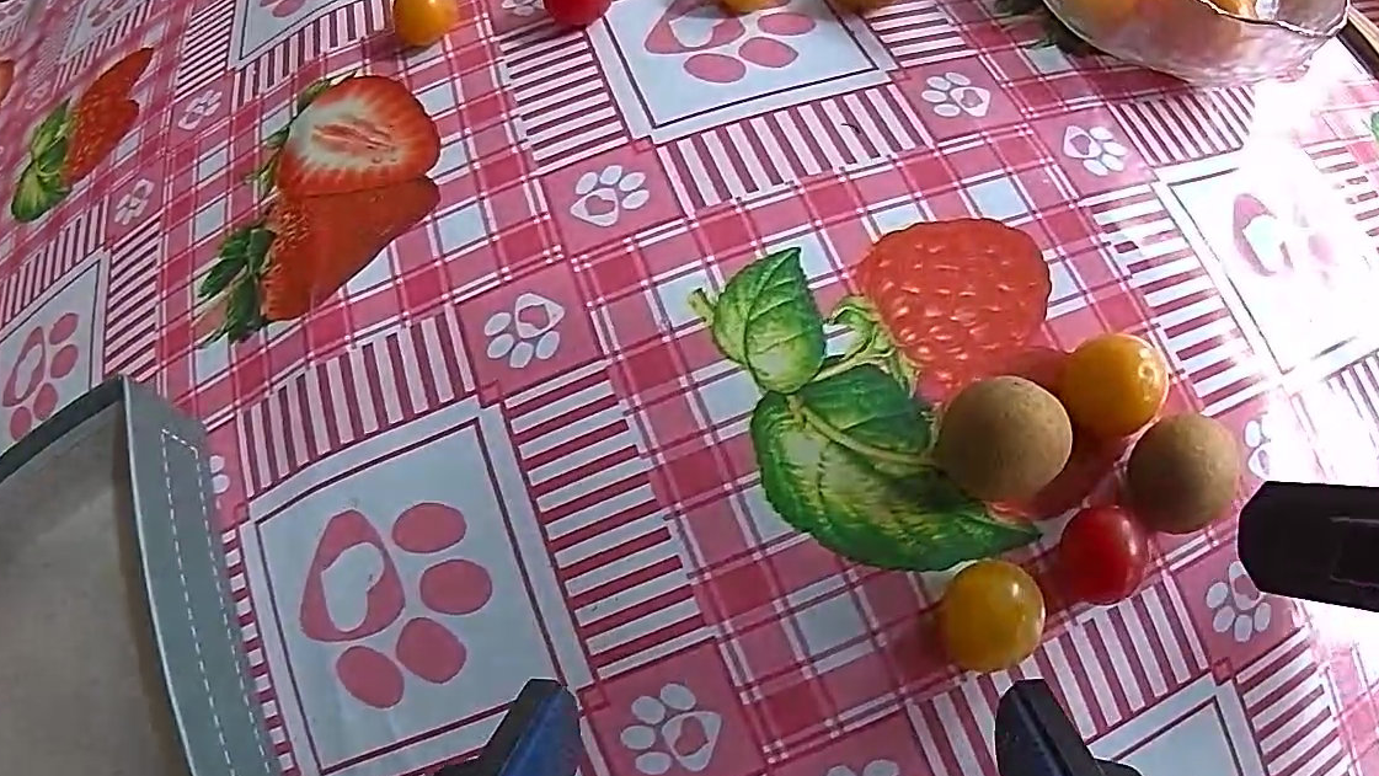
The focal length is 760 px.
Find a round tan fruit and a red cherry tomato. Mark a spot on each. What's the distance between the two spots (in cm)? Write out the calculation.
Round tan fruit: pixel (1008, 433), depth ≈ 13.9 cm
Red cherry tomato: pixel (1102, 549), depth ≈ 14.0 cm
Difference across the image ≈ 3.0 cm
Depth difference = 14.0 − 13.9 = 0.1 cm
Straight-line distance = √(difference across the image² + depth difference²) = √(3.0² + 0.1²) = 3.0 cm
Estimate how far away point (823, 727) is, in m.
0.145
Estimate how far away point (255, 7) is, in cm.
19.6
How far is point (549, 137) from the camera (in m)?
0.178
